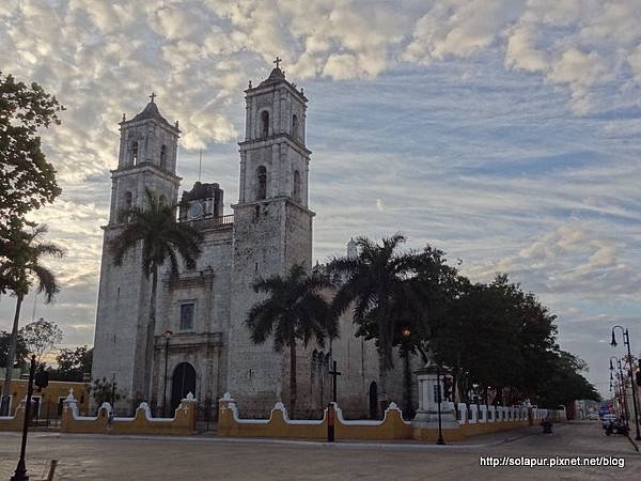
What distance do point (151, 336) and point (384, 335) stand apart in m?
12.3

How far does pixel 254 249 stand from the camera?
40.6 metres

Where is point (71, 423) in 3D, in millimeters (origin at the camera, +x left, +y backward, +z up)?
(12558, -31266, -9224)

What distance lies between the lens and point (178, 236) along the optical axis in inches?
1296

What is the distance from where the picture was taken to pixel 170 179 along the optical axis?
1884 inches

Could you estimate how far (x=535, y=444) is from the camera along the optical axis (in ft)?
84.1

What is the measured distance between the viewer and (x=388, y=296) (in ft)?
96.9

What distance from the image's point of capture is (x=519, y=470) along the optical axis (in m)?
14.1

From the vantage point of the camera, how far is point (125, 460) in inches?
634

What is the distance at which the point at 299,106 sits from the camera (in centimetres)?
4519

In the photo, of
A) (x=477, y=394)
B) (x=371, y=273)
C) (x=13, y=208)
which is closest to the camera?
(x=13, y=208)

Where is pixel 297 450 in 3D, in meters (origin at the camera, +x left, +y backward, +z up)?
(0.74, -19.94, -6.74)

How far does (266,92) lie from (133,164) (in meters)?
12.1

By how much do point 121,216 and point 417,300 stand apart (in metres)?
17.1

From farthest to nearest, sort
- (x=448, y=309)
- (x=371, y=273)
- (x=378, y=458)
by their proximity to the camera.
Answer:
(x=448, y=309) → (x=371, y=273) → (x=378, y=458)

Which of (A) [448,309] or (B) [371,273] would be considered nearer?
(B) [371,273]

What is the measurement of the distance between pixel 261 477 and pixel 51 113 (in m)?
8.66

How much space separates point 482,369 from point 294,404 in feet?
37.6

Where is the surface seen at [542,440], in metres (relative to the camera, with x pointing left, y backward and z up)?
(-10.27, -28.77, -9.28)

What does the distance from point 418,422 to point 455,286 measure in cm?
1482

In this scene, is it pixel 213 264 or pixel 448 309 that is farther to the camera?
pixel 213 264

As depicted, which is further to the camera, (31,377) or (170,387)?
(170,387)

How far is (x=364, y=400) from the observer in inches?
2076
